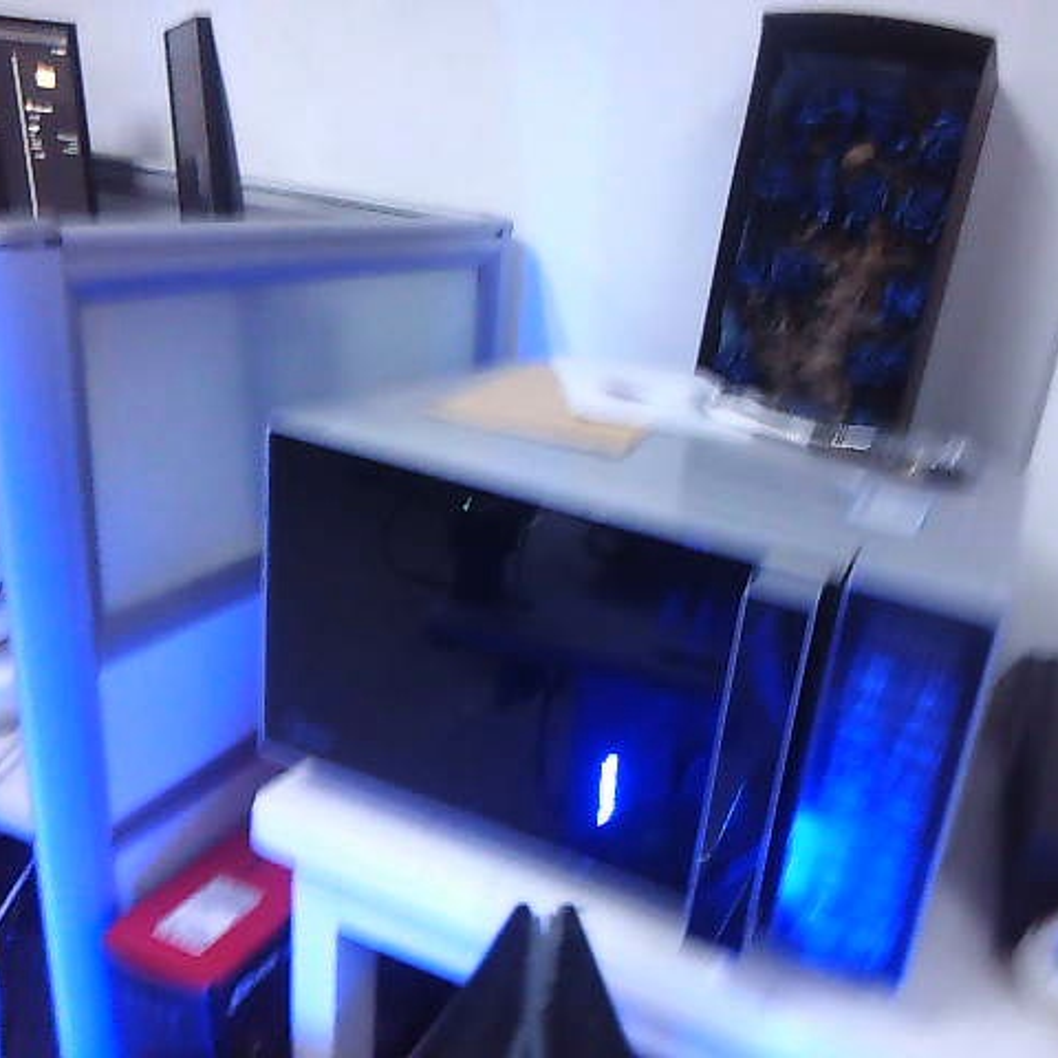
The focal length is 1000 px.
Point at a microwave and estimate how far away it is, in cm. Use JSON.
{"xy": [691, 662], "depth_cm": 57.1}
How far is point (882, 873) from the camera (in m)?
0.550
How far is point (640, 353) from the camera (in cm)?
117.5
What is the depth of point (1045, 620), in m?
0.897
